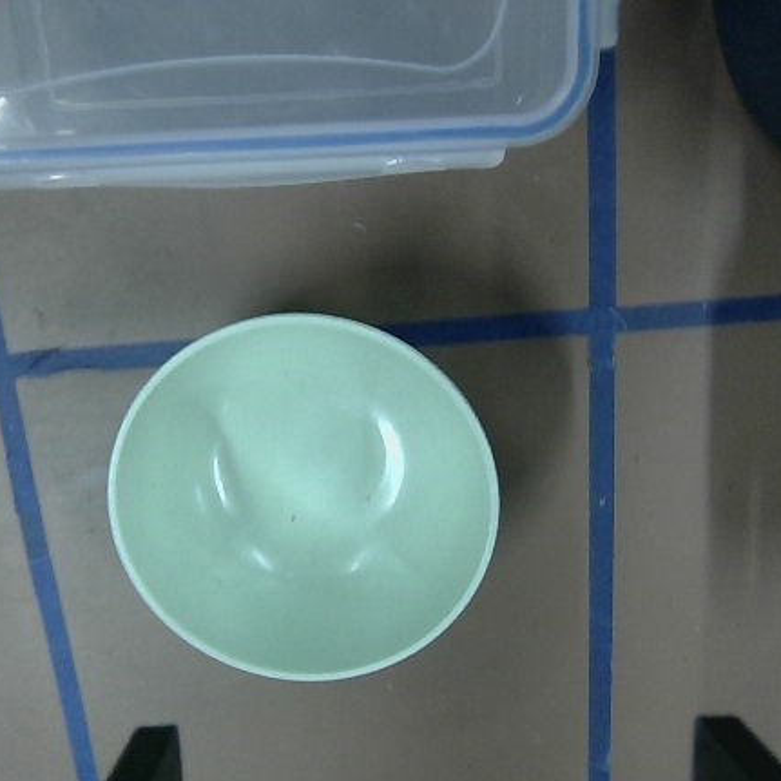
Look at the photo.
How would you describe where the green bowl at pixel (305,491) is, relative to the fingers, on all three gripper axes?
0.039 meters left; 0.014 meters up; 0.186 meters forward
